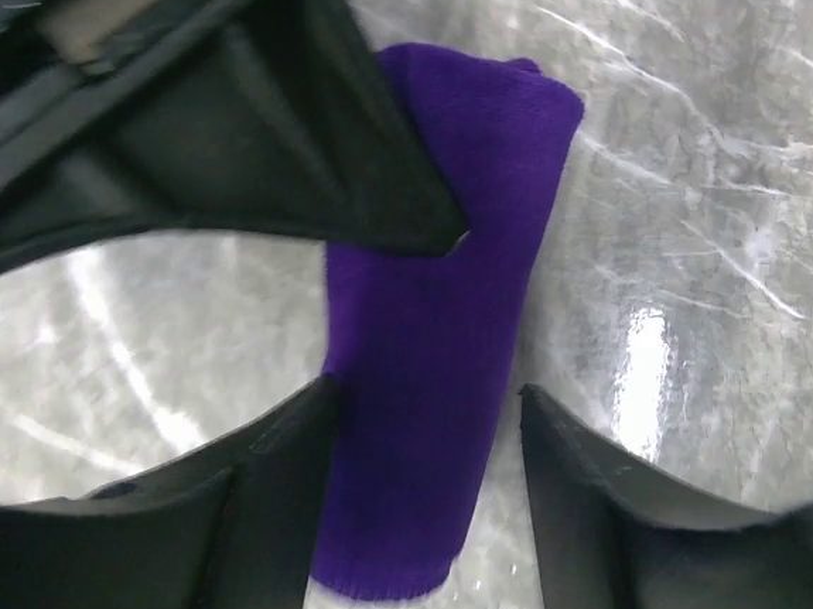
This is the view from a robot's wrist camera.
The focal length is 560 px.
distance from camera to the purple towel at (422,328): 150 mm
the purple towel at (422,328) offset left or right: Left 2 mm
